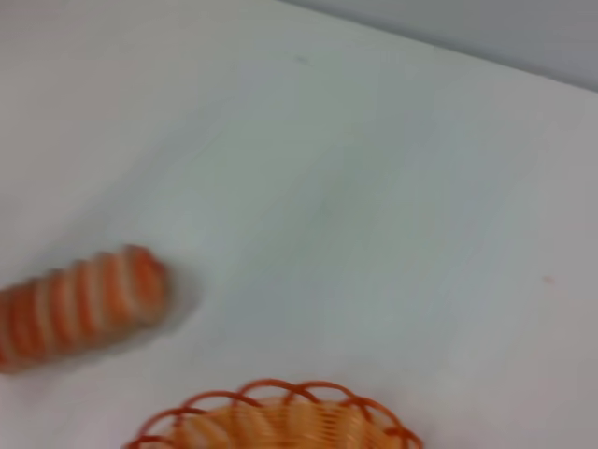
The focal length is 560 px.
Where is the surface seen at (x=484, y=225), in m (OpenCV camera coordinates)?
(0.113, 0.000, 0.358)

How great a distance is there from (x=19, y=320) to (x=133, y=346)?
0.074 meters

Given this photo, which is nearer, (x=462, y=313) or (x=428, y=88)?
(x=462, y=313)

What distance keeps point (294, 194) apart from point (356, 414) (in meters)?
0.173

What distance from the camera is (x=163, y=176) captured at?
0.460 metres

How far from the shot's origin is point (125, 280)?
37.0cm

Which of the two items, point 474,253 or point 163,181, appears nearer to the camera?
point 474,253

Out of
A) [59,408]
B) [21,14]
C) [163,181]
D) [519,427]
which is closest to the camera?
[519,427]

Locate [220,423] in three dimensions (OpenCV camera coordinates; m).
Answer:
(-0.047, 0.108, 0.311)

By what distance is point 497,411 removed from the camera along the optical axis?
0.299m

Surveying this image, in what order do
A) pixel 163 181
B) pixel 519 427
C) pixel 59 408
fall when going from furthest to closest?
pixel 163 181, pixel 59 408, pixel 519 427

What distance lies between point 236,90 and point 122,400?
270 millimetres

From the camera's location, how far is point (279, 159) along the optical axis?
436mm

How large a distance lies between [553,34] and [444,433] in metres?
0.274

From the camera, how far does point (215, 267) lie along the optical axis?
397 millimetres

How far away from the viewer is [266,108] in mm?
471

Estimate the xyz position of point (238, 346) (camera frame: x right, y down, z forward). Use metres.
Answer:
(-0.042, 0.077, 0.359)

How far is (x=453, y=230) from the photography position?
36.2 centimetres

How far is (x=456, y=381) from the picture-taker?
0.312m

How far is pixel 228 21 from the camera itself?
55.2 cm

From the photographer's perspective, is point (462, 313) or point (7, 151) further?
point (7, 151)

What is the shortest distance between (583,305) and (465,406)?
87 millimetres

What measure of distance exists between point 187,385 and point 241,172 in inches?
6.56
